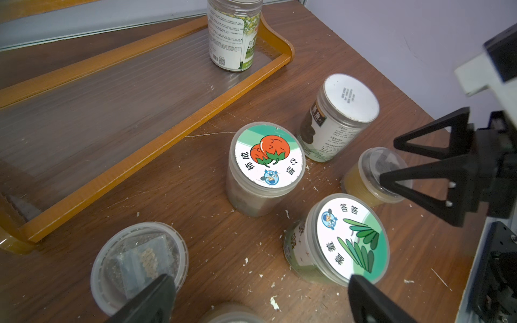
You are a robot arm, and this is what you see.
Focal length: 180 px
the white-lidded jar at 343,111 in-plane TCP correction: 11.0 cm right, then 4.7 cm up.
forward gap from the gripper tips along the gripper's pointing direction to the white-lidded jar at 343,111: 18.0 cm.
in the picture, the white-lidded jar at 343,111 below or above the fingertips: Above.
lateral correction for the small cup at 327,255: Right.
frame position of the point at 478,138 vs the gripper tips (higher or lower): Higher.
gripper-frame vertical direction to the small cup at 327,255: Down.
